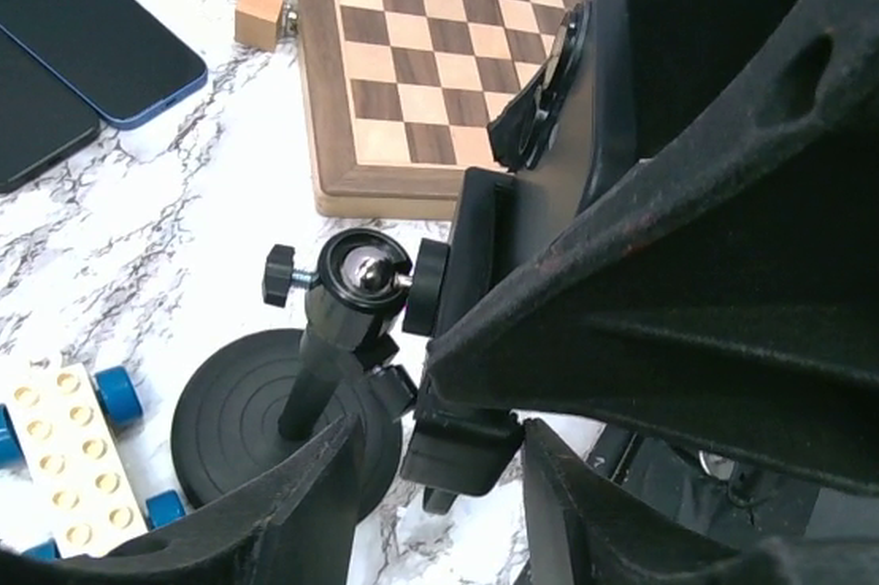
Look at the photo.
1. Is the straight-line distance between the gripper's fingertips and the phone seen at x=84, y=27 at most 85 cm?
yes
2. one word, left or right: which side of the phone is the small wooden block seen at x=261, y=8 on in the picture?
right
